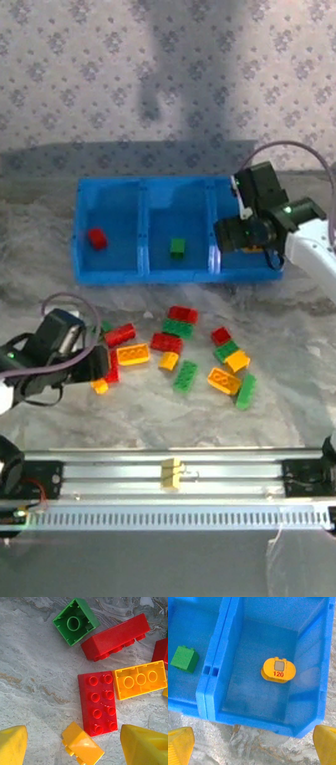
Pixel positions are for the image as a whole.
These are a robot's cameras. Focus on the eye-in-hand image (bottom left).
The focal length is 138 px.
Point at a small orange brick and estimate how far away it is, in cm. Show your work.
Position in the image: (82, 744)
Edge pixels: (71, 755), (89, 736)
Size in pixels = sqrt((89 - 71)^2 + (755 - 736)^2) = 26 px
True size ≈ 2.4 cm
Depth = focal length * true size / size in pixels = 138 * 2.4 / 26 = 12.7 cm
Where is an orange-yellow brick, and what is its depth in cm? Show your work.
Position in the image: (139, 680)
Edge pixels: (137, 666), (143, 694)
Size in pixels = sqrt((143 - 137)^2 + (694 - 666)^2) = 29 px
True size ≈ 3.1 cm
Depth = focal length * true size / size in pixels = 138 * 3.1 / 29 = 14.8 cm
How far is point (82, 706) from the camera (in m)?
0.148
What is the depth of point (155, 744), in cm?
6.8
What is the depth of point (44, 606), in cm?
14.3
